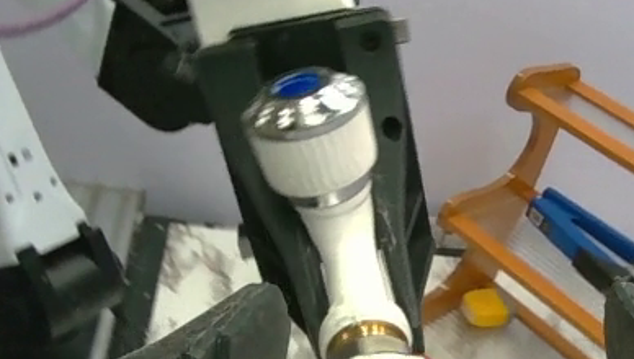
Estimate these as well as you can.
Is the spot at x=257, y=242 farther from the camera than the spot at x=7, y=165? Write 1 for yes and 0 for no. -> 0
Is the spot at x=580, y=196 farther from the camera than the spot at x=232, y=343? Write 1 for yes and 0 for no. -> 1
Is the spot at x=551, y=222 farther from the camera than the spot at x=384, y=255? Write 1 for yes and 0 for no. -> 1
What depth would a depth sensor at the camera report for the spot at x=89, y=43, in centimetres? -> 41.1 centimetres.
